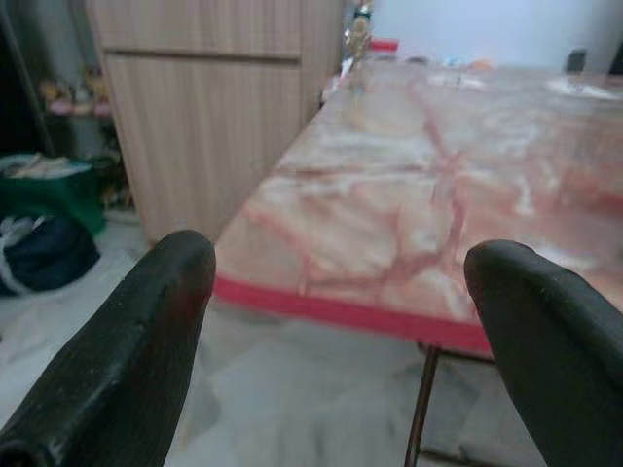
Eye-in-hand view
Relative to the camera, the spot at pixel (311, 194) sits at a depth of 291 mm.
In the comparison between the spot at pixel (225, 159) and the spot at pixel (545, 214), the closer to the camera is the spot at pixel (545, 214).
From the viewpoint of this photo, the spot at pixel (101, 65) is 1039 mm away.
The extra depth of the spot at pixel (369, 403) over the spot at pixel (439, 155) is 578 mm.
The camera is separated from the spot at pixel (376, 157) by 361 mm.
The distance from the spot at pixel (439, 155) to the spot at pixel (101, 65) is 1014 mm.
